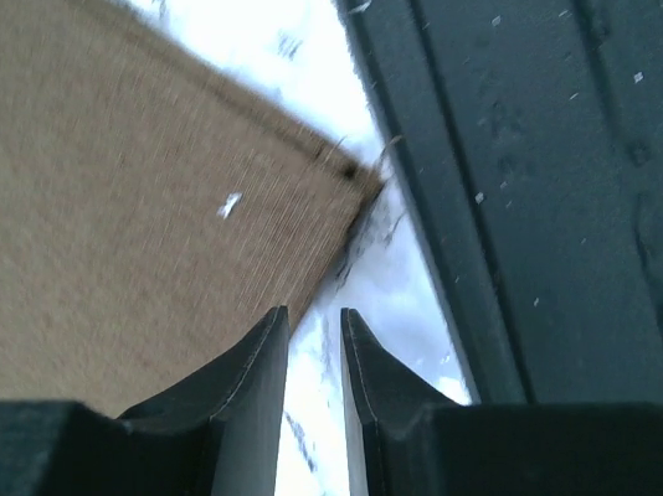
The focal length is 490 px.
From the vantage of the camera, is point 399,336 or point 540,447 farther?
point 399,336

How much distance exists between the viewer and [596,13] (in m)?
0.13

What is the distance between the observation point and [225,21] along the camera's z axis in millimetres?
166

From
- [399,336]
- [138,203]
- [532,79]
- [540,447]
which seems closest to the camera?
[540,447]

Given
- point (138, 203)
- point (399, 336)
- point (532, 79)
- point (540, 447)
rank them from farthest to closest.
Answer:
point (138, 203) → point (399, 336) → point (532, 79) → point (540, 447)

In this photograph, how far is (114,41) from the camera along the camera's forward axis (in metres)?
0.18

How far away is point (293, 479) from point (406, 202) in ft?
0.38

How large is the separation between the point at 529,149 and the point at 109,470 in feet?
0.44

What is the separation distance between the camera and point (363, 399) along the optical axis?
0.264 feet

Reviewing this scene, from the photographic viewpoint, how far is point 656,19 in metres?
0.12

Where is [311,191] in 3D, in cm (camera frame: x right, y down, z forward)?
(-0.7, -1.9, 16.2)

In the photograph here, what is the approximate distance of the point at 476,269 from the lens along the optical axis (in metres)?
0.15

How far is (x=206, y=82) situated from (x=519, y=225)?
4.45 inches

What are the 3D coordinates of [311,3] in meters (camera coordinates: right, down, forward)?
(-0.007, -0.078, 0.156)

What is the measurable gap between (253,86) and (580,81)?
101 mm

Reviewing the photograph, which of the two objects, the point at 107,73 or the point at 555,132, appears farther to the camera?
the point at 107,73

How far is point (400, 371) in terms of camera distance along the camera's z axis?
9.5cm

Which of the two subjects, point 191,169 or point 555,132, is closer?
point 555,132

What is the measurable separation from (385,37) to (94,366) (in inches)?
6.97

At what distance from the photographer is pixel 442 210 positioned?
153 millimetres

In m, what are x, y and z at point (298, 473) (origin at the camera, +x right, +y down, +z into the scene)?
(-0.013, 0.088, 0.187)

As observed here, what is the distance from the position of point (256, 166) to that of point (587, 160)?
0.333ft

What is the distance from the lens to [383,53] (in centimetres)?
15.2
